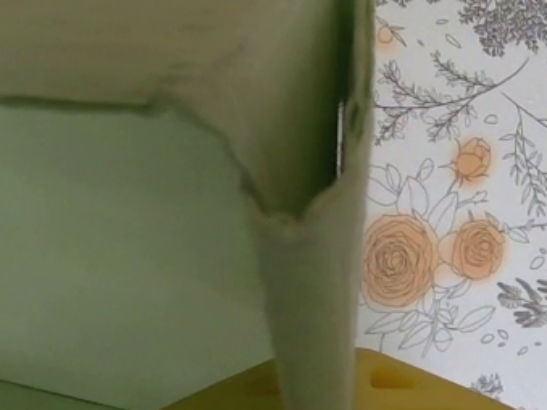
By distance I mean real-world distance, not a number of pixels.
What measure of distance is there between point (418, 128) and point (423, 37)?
0.126 feet

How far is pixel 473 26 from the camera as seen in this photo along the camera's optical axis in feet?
0.869

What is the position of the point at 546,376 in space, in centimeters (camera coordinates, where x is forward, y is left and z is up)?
(29.2, -12.7, -8.0)

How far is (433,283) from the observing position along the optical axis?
26.8cm

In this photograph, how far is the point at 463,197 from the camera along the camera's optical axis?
0.885 ft

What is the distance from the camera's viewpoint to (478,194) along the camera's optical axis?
27.2 cm

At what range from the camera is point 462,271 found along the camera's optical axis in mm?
272

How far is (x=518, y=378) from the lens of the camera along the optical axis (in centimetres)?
28.7

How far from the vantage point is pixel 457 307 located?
273 mm

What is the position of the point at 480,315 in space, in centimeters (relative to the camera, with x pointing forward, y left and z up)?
(27.7, -9.1, -4.8)

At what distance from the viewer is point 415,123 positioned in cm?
25.9

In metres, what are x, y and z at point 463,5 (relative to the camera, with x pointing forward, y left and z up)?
(0.263, -0.083, 0.086)

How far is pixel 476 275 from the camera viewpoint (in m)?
0.275
